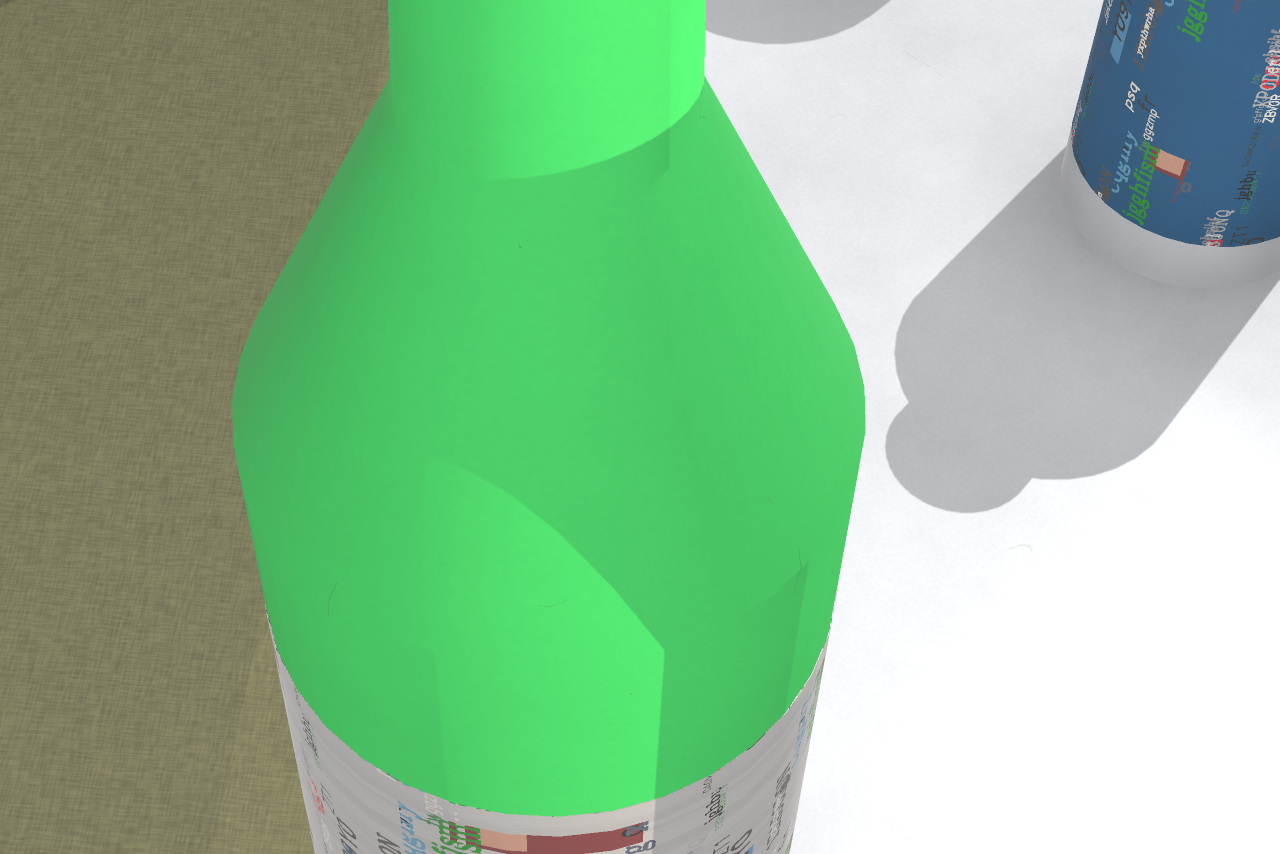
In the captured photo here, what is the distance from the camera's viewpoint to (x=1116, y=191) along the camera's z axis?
20.40 inches

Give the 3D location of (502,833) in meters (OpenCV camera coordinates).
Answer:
(-0.017, 0.051, 0.284)

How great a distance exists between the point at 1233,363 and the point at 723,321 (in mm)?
305

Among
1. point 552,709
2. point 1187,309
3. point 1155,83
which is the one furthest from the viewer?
point 1187,309

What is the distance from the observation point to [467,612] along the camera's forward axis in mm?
248

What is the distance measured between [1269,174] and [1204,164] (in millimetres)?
15

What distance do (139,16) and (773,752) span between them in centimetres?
164.8

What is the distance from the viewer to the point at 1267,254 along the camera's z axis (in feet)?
1.717

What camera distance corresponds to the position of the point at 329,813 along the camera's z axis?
31.2cm

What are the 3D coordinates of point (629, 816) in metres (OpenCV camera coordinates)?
(-0.001, 0.049, 0.283)

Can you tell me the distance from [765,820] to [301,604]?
0.081 metres

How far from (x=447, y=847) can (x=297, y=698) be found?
1.07 inches

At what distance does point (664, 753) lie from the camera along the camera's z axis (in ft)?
0.894

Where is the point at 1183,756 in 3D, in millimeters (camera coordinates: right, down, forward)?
(109, 66, 457)

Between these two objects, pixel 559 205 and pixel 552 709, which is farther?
pixel 552 709

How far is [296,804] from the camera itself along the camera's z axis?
4.696 feet

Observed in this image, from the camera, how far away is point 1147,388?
1.679 ft

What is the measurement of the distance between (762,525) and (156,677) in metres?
1.282

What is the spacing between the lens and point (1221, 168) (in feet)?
1.629

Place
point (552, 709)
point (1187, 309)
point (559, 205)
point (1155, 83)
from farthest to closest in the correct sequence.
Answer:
point (1187, 309), point (1155, 83), point (552, 709), point (559, 205)

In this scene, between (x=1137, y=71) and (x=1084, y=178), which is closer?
(x=1137, y=71)

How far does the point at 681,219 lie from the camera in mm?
230

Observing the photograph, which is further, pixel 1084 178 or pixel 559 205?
pixel 1084 178
